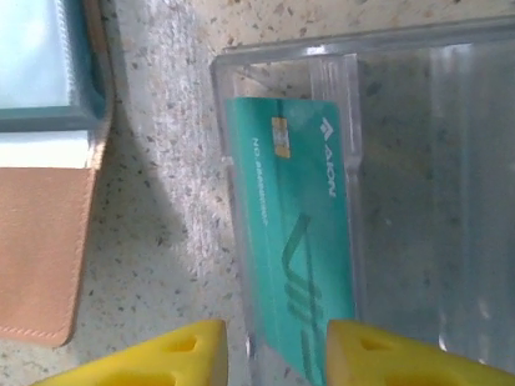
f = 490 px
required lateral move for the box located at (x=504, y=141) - Right
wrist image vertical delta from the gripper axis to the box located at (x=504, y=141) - 1.5 cm up
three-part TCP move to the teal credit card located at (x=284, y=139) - 0.3 cm to the right, 2.1 cm up, 5.0 cm forward
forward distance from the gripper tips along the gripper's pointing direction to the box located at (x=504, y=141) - 6.1 cm
